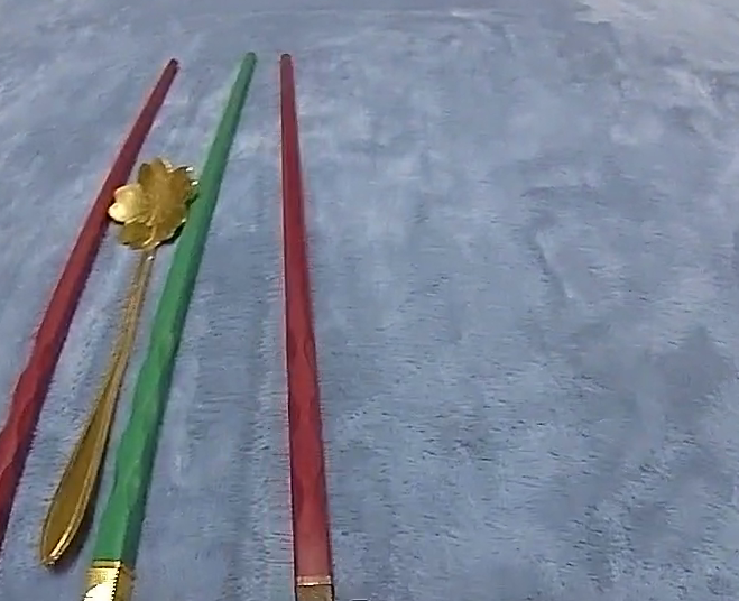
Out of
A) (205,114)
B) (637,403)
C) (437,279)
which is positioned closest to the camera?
(637,403)

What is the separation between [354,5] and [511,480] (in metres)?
0.231

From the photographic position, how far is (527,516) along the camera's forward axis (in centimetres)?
13.1

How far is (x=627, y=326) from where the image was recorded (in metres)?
0.162

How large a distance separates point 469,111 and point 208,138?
8.6cm

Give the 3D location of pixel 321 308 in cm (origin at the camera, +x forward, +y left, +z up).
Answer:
(17.0, 1.2, -0.2)

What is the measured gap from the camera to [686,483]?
133mm

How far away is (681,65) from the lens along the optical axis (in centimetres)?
25.4

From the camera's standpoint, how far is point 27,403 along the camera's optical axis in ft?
0.500

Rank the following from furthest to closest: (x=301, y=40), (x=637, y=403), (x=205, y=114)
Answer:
(x=301, y=40), (x=205, y=114), (x=637, y=403)

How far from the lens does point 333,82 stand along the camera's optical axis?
24.2 cm

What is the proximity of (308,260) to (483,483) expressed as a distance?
0.076 m

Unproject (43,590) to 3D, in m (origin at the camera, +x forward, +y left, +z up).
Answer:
(0.123, 0.068, -0.058)

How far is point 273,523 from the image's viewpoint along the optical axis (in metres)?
0.132

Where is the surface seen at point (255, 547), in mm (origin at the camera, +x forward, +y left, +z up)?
(128, 22, -48)

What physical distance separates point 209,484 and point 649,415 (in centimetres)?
9.8

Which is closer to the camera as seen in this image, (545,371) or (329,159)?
(545,371)

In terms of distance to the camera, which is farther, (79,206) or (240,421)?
(79,206)

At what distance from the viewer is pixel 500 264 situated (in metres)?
0.178

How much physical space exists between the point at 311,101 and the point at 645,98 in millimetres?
119

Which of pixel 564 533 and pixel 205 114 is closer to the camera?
pixel 564 533

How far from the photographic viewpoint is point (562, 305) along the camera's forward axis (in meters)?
0.168

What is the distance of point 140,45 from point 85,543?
0.227 meters
